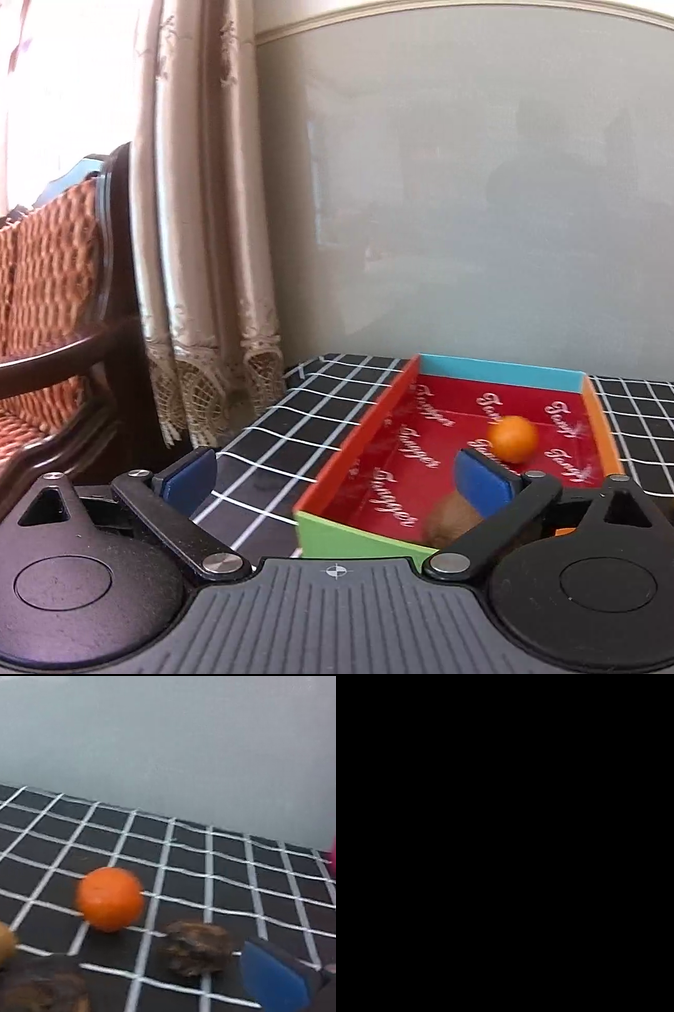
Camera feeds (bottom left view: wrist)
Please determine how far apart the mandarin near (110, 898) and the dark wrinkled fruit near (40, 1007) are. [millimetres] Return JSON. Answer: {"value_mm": 94}
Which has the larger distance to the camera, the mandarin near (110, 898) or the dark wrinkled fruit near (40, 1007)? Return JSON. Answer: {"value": "mandarin"}
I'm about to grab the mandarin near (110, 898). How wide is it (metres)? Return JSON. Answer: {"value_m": 0.041}
